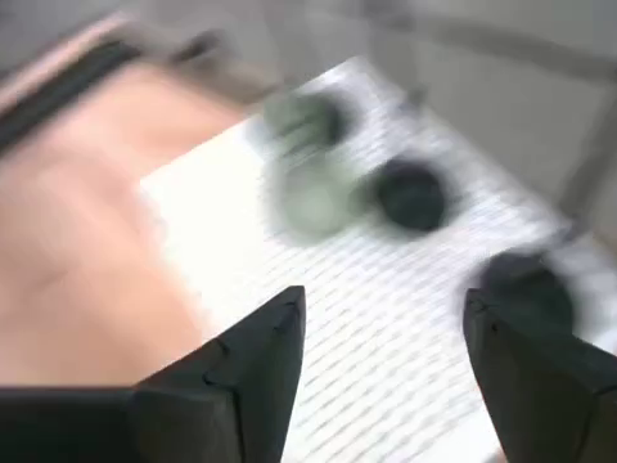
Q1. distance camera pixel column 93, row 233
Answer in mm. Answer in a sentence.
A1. Pixel column 93, row 233 has a depth from the camera of 542 millimeters.

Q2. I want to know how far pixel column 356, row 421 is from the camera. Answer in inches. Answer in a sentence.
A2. Measured from the camera, pixel column 356, row 421 is 9.0 inches away.

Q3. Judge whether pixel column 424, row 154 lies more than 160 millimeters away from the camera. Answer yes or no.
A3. Yes.

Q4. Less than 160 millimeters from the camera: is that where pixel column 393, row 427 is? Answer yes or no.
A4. No.

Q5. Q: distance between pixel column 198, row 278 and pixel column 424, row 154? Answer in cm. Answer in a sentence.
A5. Measured point to point, pixel column 198, row 278 and pixel column 424, row 154 are 19.0 centimeters apart.

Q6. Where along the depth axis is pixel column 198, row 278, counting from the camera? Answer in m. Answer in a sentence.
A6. The z-distance from the camera to pixel column 198, row 278 is 0.301 meters.

